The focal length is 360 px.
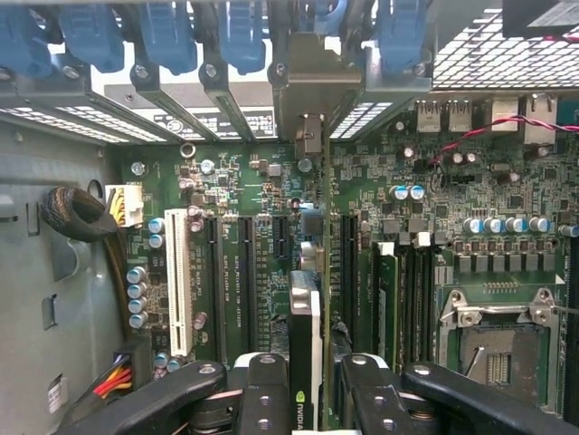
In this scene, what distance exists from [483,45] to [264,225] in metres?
0.140

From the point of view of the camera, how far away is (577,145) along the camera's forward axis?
8.46 inches

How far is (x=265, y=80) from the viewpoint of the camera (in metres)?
0.106

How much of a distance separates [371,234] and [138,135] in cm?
14.2

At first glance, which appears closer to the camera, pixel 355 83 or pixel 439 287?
pixel 355 83

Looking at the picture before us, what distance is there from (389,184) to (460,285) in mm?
78

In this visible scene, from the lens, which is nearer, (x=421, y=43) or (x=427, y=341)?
(x=421, y=43)

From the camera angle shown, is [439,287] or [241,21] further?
[439,287]

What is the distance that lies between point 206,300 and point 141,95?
14.0cm

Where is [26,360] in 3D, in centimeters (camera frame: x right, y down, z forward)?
(-10.8, 5.7, 14.4)

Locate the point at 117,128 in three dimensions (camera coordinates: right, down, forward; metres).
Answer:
(-0.077, -0.042, 0.159)

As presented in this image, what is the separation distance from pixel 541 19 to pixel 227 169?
16.5 cm

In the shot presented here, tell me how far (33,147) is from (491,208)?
0.244 m

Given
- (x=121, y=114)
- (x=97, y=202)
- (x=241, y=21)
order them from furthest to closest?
(x=97, y=202)
(x=121, y=114)
(x=241, y=21)

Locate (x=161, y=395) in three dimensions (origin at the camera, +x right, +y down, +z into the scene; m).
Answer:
(-0.031, 0.042, 0.085)

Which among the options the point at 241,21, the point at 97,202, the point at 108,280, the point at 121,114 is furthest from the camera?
the point at 108,280

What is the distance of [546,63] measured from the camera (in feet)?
0.468

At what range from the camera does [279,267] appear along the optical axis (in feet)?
0.718

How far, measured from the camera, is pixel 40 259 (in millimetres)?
154

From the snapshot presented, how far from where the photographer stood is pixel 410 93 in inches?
4.26

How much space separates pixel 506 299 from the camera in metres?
0.221

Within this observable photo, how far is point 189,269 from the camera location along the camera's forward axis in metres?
0.217

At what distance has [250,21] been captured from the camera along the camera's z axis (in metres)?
0.089
